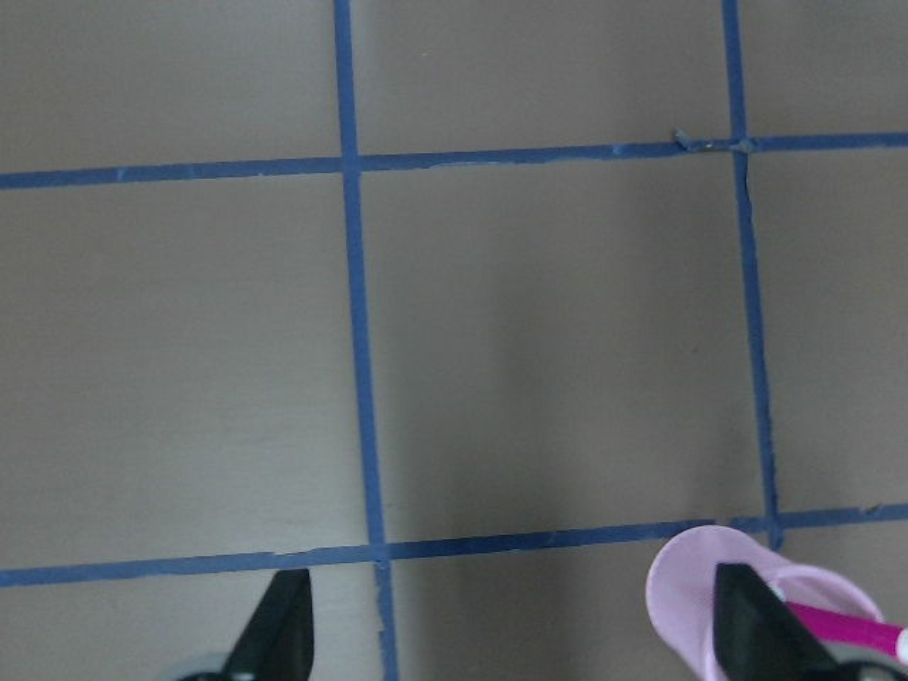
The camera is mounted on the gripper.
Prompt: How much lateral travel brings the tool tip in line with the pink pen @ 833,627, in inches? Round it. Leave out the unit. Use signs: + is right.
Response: 7

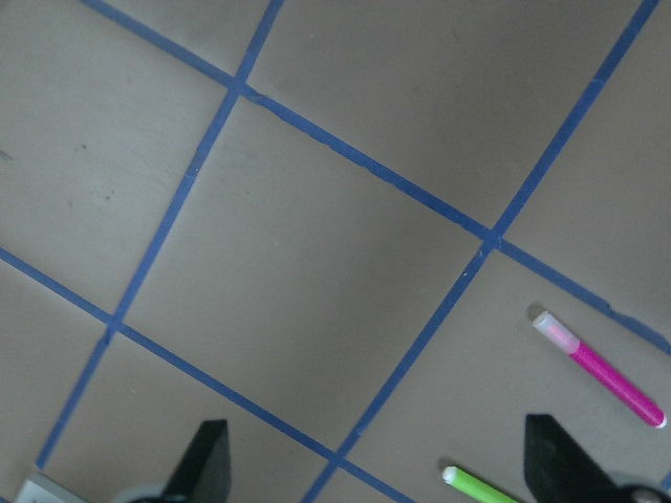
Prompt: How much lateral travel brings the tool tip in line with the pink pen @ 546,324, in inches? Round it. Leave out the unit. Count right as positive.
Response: 6

